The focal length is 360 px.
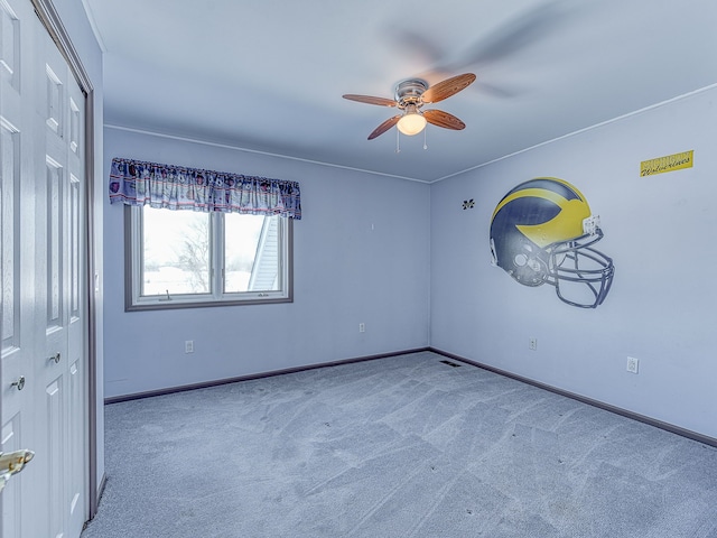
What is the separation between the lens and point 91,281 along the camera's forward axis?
1.67 m

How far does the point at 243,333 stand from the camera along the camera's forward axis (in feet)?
12.2

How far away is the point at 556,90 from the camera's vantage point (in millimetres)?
2447

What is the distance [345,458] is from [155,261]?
249 centimetres

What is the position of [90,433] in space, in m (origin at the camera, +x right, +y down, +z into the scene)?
(-1.28, 0.78, 1.70)

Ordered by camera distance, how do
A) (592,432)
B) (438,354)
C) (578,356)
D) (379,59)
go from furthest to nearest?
(438,354) → (578,356) → (592,432) → (379,59)

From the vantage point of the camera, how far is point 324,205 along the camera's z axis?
13.7 feet

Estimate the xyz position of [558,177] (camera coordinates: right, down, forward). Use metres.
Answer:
(1.89, -0.86, 3.37)

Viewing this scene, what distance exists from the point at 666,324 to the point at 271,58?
10.9 feet

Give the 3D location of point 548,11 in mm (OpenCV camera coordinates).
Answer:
(915, -1239, 1716)

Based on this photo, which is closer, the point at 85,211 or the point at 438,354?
the point at 85,211

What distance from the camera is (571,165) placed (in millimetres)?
3260

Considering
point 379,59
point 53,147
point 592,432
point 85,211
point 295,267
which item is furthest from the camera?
point 295,267

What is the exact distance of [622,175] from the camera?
2.92 metres

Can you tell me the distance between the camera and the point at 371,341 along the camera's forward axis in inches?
179

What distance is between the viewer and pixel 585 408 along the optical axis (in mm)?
3039

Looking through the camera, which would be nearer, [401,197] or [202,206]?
[202,206]

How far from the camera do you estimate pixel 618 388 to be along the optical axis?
116 inches

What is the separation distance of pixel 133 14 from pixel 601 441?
12.5 feet

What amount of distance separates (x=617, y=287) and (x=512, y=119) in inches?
64.5

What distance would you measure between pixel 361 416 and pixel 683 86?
10.8ft

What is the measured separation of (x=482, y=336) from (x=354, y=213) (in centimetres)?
212

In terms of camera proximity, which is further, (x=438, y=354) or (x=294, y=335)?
(x=438, y=354)
